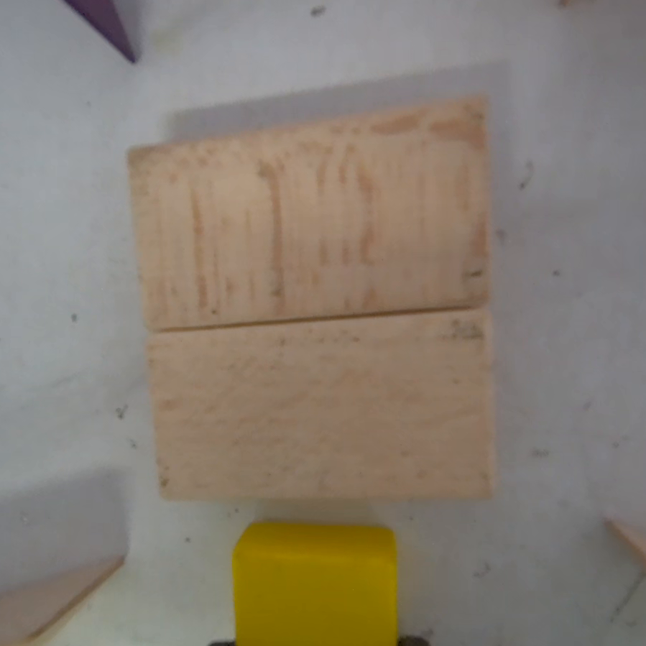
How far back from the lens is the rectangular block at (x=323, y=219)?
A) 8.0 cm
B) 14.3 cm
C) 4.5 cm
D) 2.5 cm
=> A) 8.0 cm
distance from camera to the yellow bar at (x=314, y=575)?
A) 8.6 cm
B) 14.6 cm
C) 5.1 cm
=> A) 8.6 cm
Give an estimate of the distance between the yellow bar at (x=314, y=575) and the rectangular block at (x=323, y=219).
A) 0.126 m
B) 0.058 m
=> B) 0.058 m
